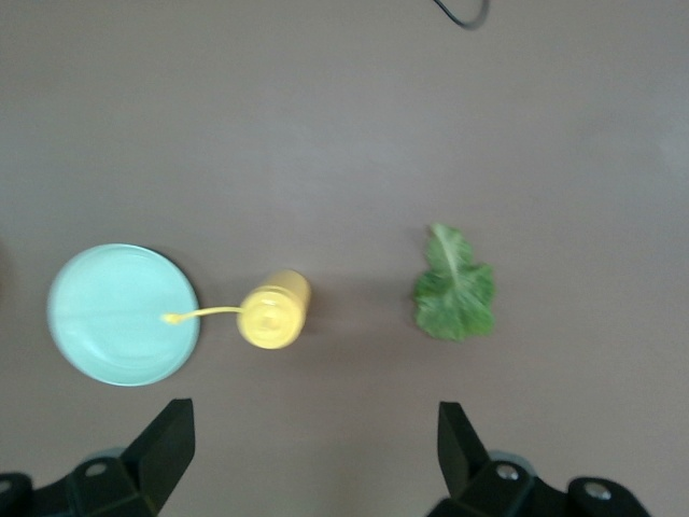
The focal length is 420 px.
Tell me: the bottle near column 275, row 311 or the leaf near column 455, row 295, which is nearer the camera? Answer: That's the bottle.
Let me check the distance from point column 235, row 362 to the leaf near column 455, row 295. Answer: That's roughly 12.9 in.
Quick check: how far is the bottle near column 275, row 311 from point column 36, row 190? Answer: Around 16.4 in, point to point.
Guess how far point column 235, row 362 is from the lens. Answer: Roughly 23.6 in from the viewpoint.
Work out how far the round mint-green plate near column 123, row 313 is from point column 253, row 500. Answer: Just about 13.3 in.
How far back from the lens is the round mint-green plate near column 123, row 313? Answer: The camera is 22.9 in from the round mint-green plate near column 123, row 313.
